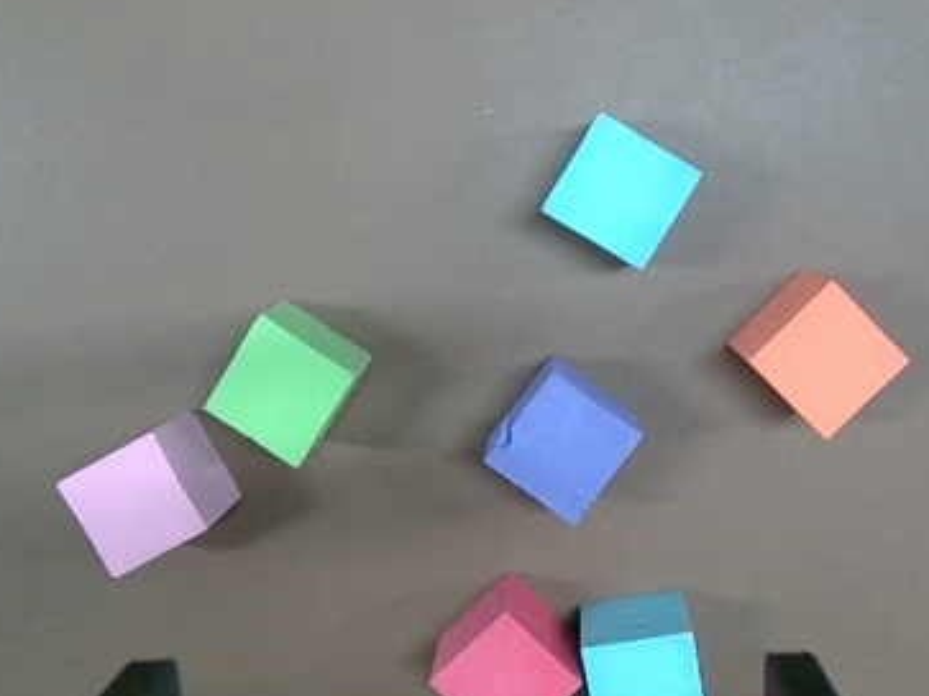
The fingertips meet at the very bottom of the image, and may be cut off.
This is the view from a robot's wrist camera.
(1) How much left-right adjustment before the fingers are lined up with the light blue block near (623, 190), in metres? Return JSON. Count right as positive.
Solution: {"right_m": 0.055}
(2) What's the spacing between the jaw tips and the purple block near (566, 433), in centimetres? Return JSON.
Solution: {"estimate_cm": 35.4}
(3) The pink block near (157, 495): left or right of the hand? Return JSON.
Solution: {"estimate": "left"}
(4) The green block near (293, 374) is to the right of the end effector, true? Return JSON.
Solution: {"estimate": false}
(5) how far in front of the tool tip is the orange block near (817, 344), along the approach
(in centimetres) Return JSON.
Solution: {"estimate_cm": 34.3}
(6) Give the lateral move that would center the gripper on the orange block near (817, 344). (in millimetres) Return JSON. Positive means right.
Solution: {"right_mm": 155}
